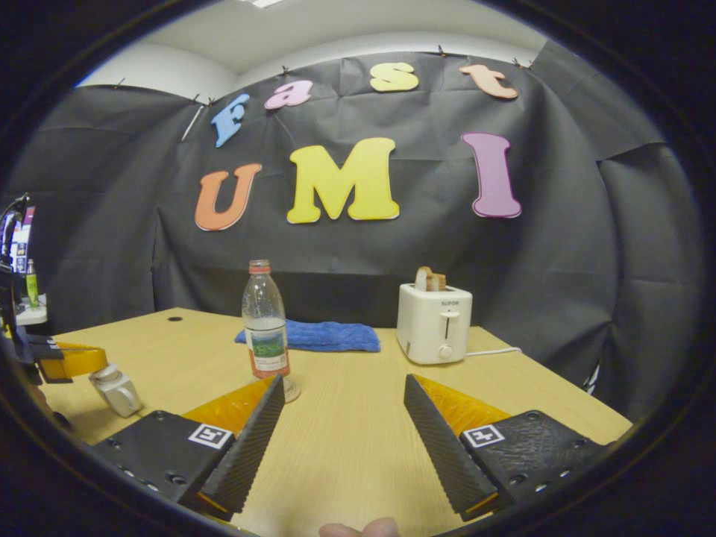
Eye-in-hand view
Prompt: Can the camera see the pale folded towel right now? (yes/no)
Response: No

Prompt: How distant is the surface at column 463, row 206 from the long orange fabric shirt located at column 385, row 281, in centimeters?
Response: No long orange fabric shirt in view, so I can't say.

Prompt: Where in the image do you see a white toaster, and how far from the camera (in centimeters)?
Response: column 435, row 324, 40.6 cm

